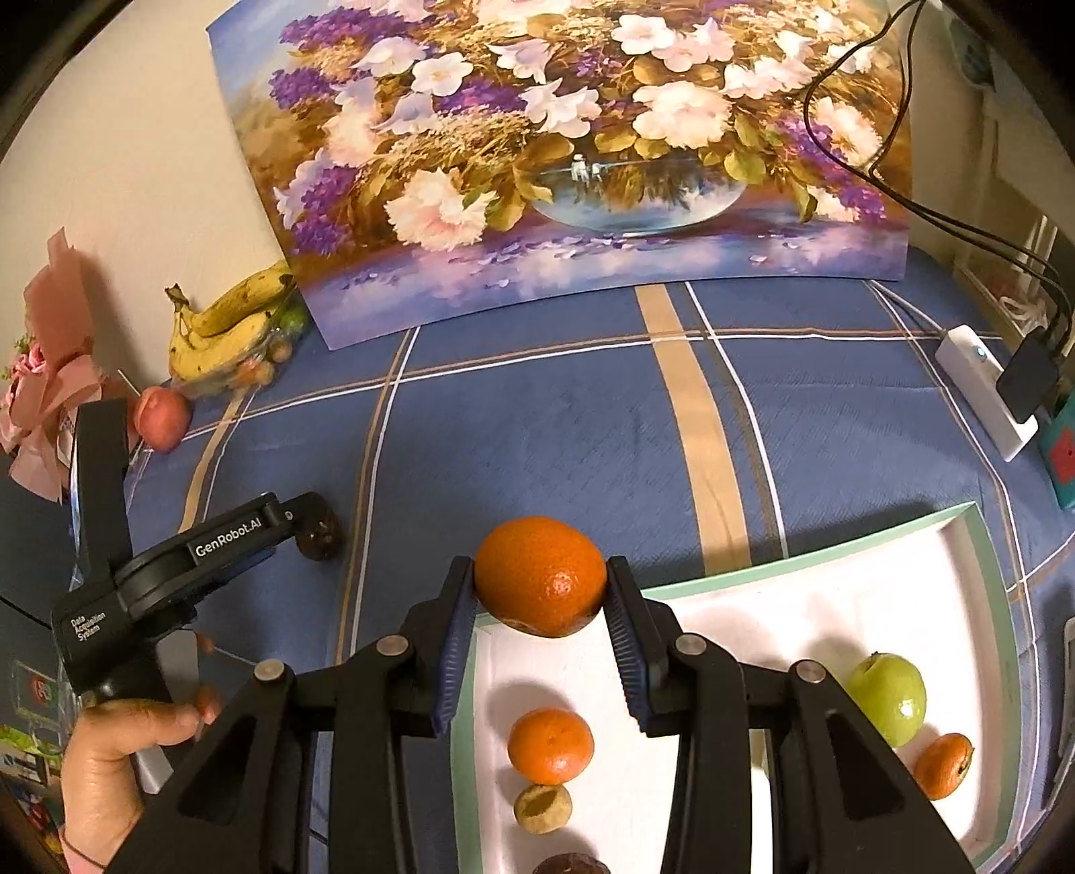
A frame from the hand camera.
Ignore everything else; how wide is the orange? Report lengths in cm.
Approx. 3.6 cm
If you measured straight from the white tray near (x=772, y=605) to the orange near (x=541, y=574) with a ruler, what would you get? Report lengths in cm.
Approx. 13.3 cm
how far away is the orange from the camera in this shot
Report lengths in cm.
Approx. 9.8 cm
